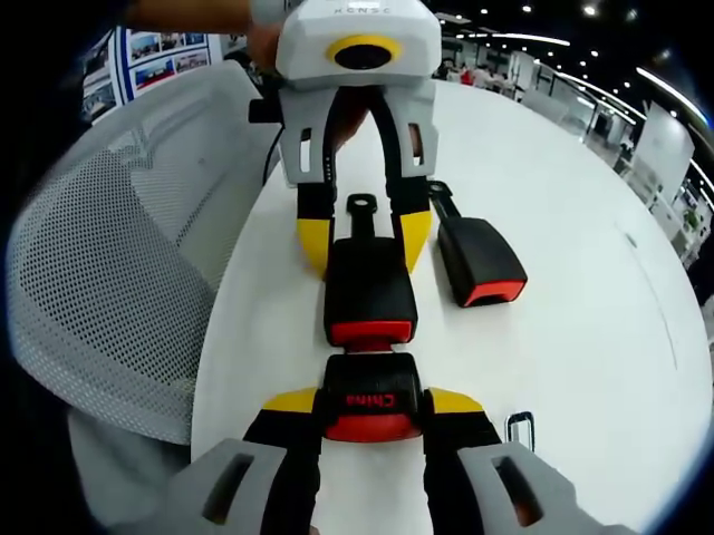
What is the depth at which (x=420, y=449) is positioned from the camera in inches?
4.17

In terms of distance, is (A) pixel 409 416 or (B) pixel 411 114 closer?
(A) pixel 409 416

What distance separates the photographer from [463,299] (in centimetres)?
15.1

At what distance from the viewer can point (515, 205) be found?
9.44 inches

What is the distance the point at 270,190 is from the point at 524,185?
35.2 cm

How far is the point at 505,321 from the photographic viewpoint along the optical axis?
0.153 metres

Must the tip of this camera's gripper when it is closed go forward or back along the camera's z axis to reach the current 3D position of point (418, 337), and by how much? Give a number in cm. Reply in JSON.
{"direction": "forward", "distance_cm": 2.4}

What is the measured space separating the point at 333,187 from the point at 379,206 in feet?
0.309

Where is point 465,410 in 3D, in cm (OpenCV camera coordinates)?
(4.0, 5.3, 7.6)

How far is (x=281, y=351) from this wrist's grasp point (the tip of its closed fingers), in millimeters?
62

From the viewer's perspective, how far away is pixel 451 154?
1.029ft

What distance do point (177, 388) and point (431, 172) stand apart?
0.244 meters

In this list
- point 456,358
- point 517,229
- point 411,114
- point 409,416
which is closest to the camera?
point 409,416

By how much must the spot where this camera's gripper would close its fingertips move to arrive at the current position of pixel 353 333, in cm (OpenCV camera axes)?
(-1.0, -3.0, 0.2)

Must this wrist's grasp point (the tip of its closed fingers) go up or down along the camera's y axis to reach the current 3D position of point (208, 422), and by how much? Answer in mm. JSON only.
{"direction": "down", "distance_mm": 37}

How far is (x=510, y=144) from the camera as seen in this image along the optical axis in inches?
15.06

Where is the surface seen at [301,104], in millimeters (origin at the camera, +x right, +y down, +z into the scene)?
(-36, -98, 105)

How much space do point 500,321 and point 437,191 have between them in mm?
156

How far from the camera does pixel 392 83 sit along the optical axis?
0.326ft

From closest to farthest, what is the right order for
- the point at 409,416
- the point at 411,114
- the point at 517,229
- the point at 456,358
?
1. the point at 409,416
2. the point at 411,114
3. the point at 456,358
4. the point at 517,229

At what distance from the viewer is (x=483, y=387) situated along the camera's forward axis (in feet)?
0.413

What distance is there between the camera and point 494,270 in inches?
5.65

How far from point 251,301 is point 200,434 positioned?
0.362 ft

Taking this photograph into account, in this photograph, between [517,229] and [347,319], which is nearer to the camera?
[347,319]

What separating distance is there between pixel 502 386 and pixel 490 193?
0.226 meters

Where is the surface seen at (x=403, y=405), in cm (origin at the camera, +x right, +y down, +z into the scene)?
(1.8, 5.9, 9.5)
